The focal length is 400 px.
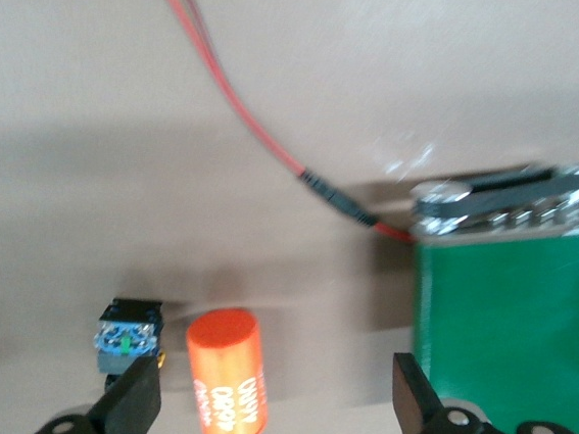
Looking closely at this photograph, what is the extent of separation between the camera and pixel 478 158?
26.3 centimetres

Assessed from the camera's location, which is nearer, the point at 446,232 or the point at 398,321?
the point at 446,232

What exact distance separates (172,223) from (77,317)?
9.6 cm

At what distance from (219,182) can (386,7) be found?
144 mm

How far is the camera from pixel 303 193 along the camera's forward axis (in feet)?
0.850

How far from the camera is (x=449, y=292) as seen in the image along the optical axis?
215 mm

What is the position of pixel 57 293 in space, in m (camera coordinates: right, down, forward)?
(-0.154, 0.051, 0.266)

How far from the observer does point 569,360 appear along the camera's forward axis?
9.31 inches

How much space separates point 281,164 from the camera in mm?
251

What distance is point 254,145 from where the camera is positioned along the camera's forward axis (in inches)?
9.68

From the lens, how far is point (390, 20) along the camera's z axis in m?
0.229

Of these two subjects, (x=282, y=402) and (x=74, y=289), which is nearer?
(x=74, y=289)

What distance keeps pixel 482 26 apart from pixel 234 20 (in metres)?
0.149

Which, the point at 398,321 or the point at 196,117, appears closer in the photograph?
the point at 196,117

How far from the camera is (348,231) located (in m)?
0.271

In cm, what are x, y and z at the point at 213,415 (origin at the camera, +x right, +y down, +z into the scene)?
(-4.9, 12.9, 25.9)

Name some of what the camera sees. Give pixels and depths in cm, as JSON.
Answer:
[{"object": "orange cylinder", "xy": [227, 379], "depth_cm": 25.1}]

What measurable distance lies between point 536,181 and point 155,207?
0.237 metres
